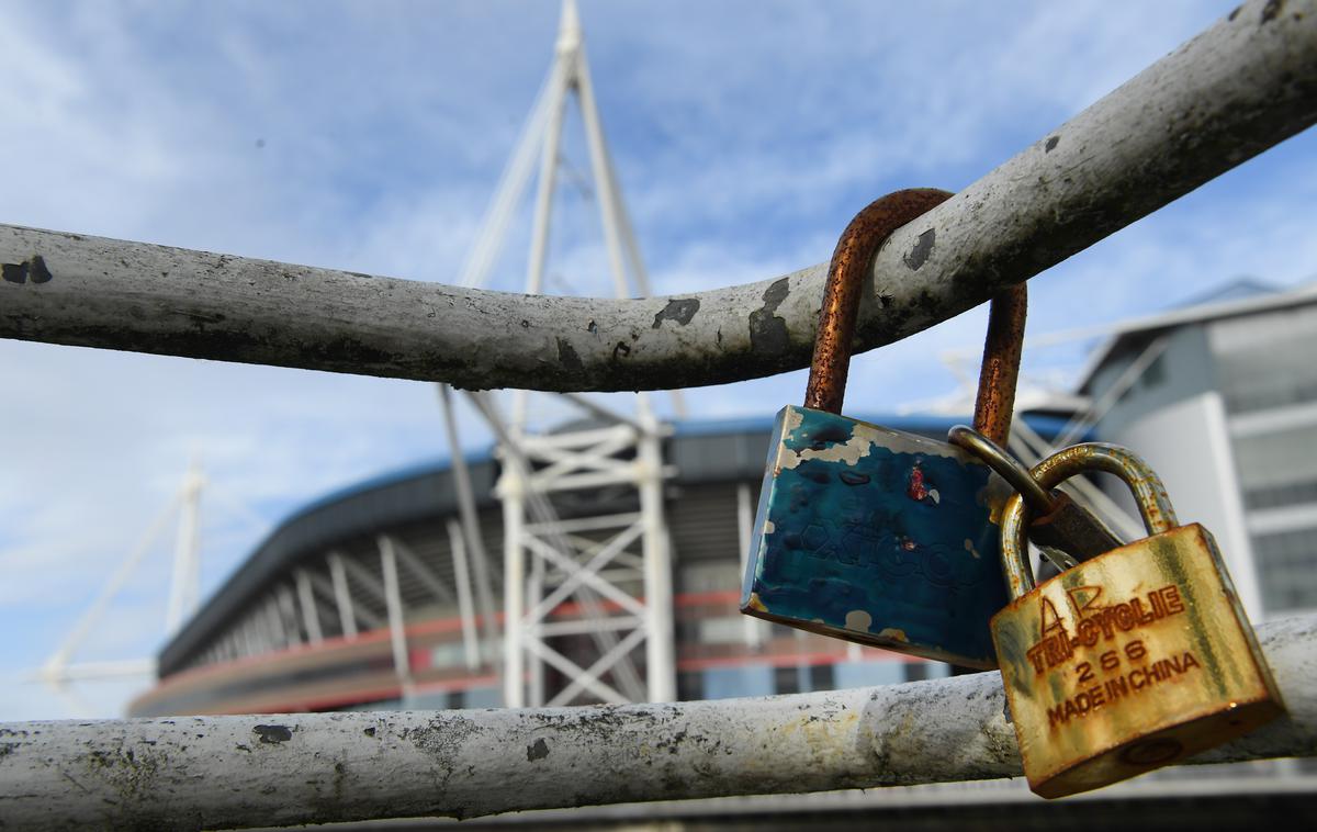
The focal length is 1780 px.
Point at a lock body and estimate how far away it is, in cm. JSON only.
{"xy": [1132, 664], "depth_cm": 28.7}
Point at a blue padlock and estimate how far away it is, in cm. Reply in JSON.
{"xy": [882, 493], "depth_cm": 32.1}
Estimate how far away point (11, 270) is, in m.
0.286
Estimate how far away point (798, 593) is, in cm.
30.6
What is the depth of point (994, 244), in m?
0.284
